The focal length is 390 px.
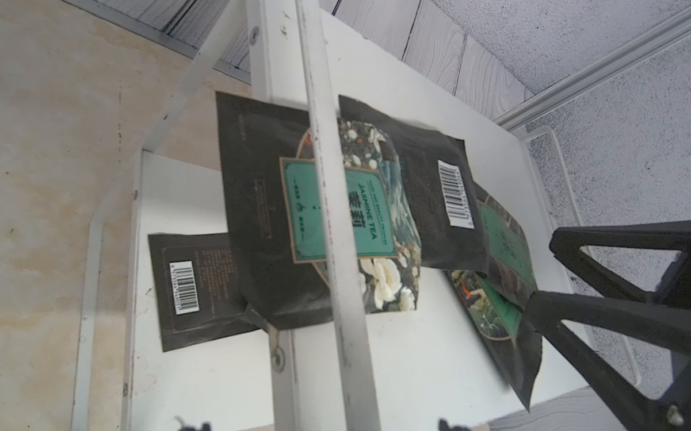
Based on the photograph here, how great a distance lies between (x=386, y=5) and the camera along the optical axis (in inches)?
22.27

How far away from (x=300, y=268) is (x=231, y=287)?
186mm

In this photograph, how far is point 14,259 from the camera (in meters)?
0.330

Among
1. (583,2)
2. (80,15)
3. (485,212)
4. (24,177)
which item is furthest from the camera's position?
(583,2)

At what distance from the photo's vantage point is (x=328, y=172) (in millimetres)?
113

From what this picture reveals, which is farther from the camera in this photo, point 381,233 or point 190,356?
point 190,356

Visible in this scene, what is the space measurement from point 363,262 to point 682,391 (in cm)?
12.9

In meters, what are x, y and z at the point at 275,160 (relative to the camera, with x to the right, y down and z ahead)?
(-0.025, -0.018, 0.133)

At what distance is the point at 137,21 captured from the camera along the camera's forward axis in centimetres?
49.7

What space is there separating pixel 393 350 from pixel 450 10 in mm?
597

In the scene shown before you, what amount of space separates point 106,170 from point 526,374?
0.436 m

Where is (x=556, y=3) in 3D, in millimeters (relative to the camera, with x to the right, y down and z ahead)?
(322, -308, 632)

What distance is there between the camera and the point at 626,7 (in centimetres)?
66.2

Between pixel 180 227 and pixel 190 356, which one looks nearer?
pixel 190 356

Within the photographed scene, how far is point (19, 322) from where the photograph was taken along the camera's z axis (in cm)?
31.9

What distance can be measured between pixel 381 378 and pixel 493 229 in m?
0.120

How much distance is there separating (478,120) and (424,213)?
5.84 inches

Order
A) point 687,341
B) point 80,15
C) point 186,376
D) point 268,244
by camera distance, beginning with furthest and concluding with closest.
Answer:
point 80,15 > point 186,376 > point 687,341 > point 268,244

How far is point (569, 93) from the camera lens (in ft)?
2.584

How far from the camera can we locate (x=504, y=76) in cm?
77.9

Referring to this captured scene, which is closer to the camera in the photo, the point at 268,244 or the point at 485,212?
the point at 268,244

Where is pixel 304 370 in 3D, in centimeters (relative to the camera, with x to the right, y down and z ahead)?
(-1.4, 4.7, 12.4)

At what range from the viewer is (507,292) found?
215 mm
